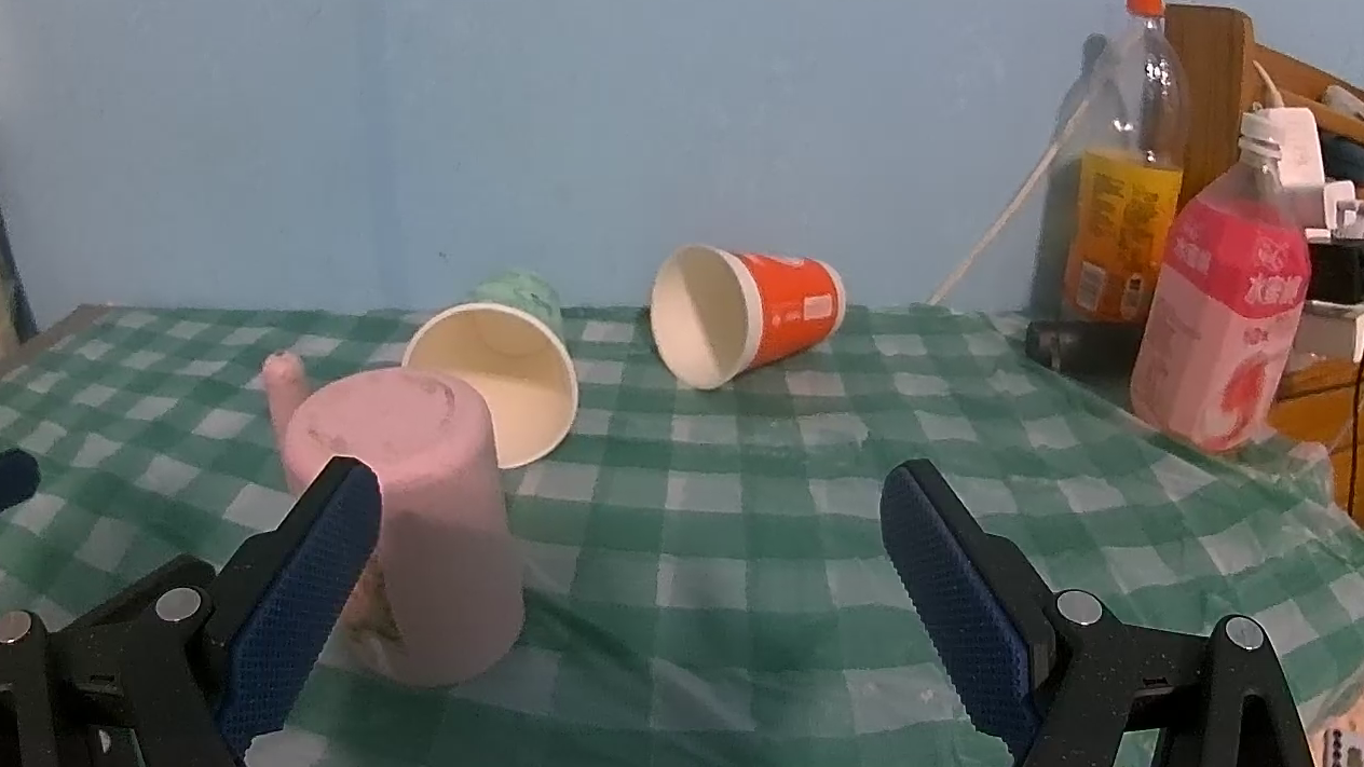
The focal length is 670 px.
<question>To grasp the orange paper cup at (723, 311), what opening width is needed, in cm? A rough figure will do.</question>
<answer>7 cm, roughly.</answer>
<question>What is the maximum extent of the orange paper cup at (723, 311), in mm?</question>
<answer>120 mm or so.</answer>
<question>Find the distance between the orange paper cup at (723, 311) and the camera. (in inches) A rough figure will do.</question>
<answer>It's 16 in away.</answer>
